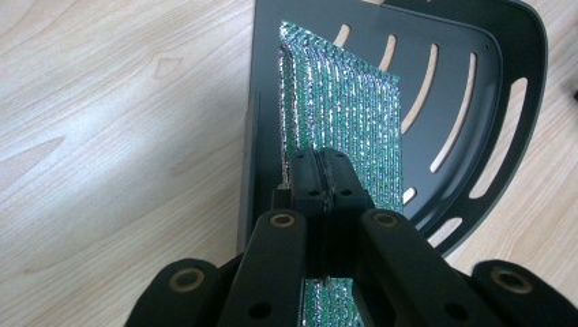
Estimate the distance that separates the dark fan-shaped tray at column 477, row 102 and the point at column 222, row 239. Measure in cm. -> around 23.5 centimetres
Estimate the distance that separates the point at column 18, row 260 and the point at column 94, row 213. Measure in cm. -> around 4.3 centimetres
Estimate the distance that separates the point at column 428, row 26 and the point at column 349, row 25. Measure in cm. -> around 7.3 centimetres
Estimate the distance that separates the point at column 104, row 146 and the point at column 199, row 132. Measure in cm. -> around 5.6 centimetres
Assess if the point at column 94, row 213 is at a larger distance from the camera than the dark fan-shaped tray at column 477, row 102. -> no
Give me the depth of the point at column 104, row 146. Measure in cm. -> around 17.6 centimetres
